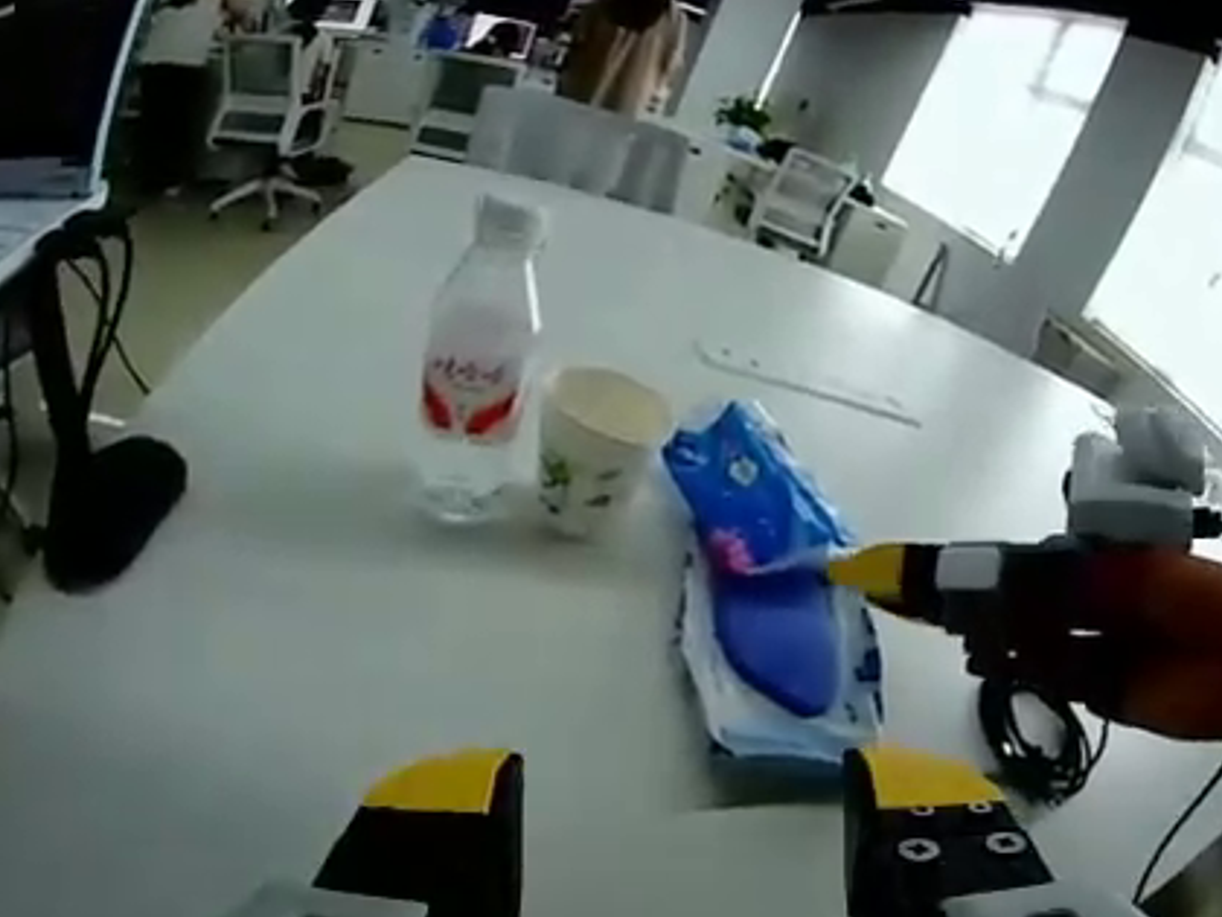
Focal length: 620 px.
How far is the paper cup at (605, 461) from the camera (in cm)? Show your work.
Real size ≈ 8.6 cm
Endpoints: (605, 371), (605, 525)
Size in the image = 525 - 371 = 154 px
Distance = focal length * real size / size in the image = 620 * 8.6 / 154 = 34.6 cm
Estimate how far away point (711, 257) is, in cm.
93.3
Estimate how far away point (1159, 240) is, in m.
2.089
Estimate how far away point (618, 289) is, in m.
0.681
